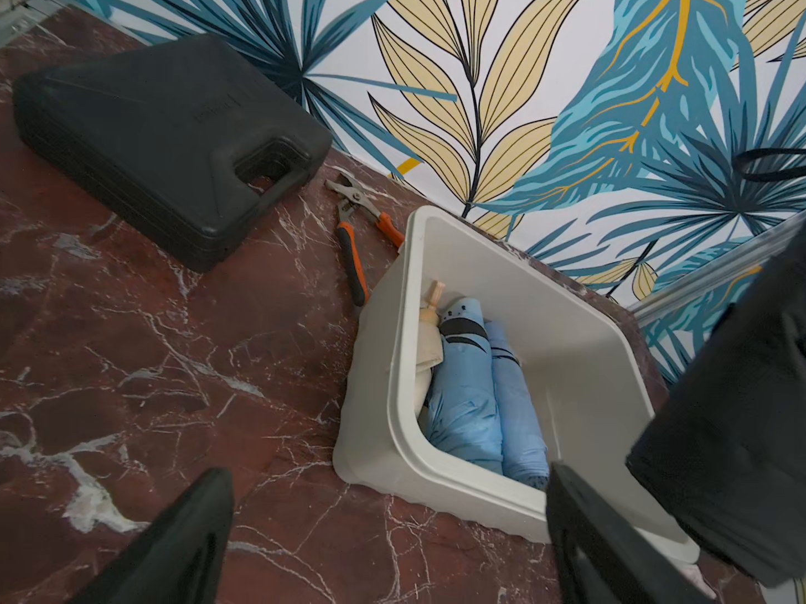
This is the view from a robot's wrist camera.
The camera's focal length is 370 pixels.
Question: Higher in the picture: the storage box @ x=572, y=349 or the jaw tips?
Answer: The storage box @ x=572, y=349.

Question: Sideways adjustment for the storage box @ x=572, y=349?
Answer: Right: 9 in.

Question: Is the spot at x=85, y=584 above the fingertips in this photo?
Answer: No.

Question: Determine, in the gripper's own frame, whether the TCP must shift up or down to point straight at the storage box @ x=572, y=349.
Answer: Down.

